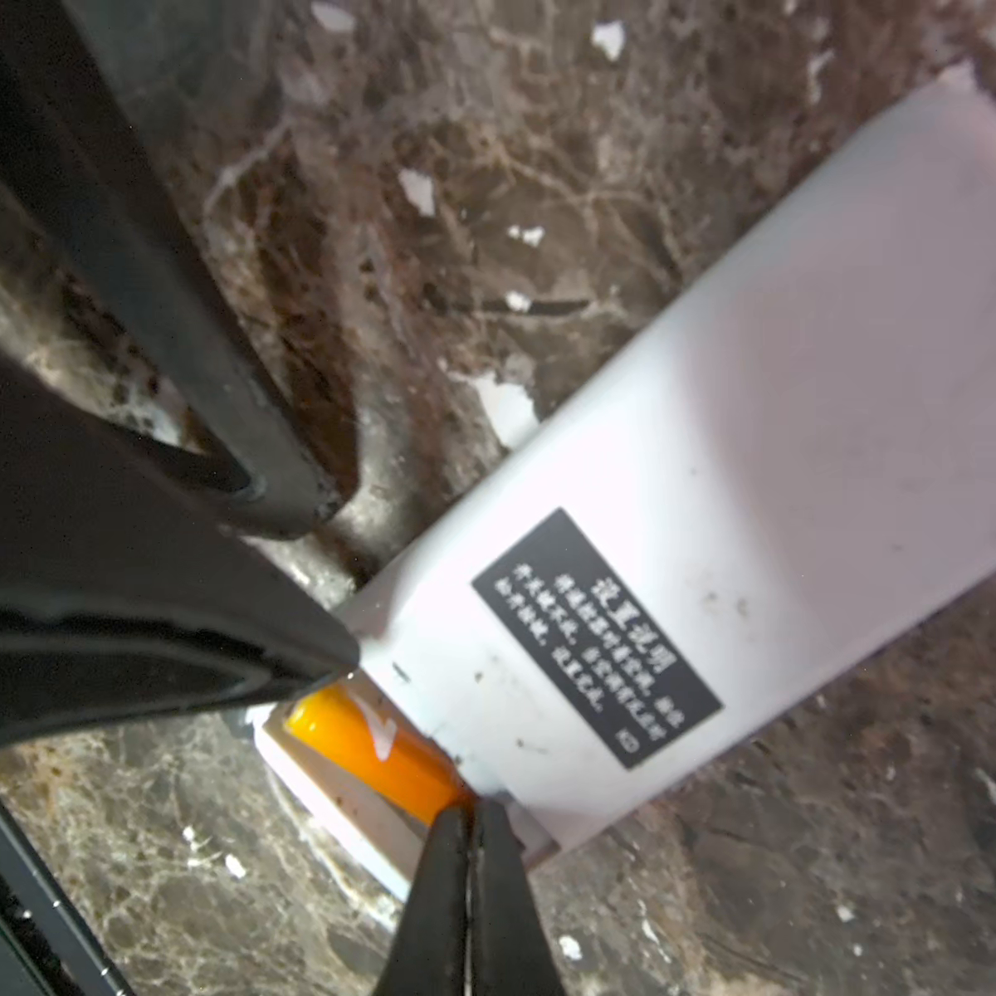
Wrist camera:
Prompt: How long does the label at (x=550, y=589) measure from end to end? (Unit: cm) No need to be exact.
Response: 4 centimetres

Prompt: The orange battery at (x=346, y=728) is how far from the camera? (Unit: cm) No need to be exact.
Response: 9 centimetres

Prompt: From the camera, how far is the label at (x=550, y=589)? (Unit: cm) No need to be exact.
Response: 8 centimetres

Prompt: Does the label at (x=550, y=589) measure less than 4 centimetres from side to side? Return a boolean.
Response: True

